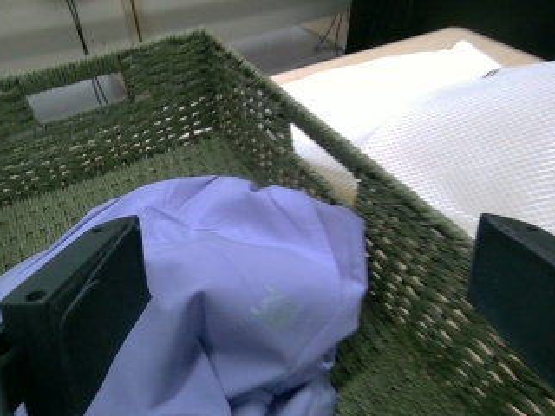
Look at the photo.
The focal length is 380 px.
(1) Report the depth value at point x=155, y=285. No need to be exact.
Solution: ~188 mm.
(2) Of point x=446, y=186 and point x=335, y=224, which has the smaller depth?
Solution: Point x=335, y=224.
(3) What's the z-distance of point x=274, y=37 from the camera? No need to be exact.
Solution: ~1825 mm.
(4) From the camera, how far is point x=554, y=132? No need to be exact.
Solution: ~255 mm.
